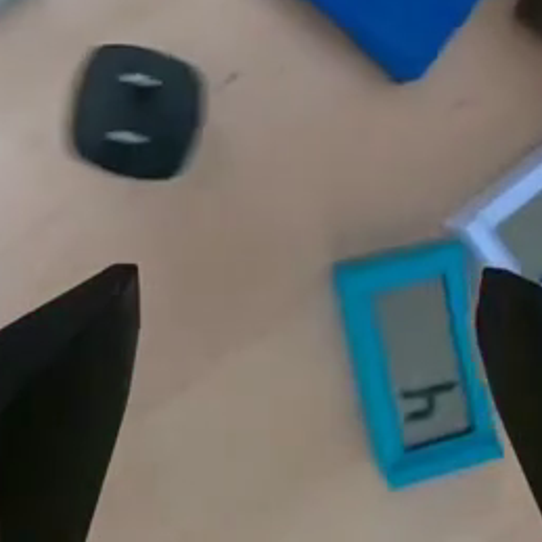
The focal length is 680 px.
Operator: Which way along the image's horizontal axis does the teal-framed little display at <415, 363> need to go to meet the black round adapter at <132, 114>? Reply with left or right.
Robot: left
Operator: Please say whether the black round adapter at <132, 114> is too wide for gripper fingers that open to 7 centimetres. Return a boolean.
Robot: false
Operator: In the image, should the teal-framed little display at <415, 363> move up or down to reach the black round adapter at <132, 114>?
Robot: up
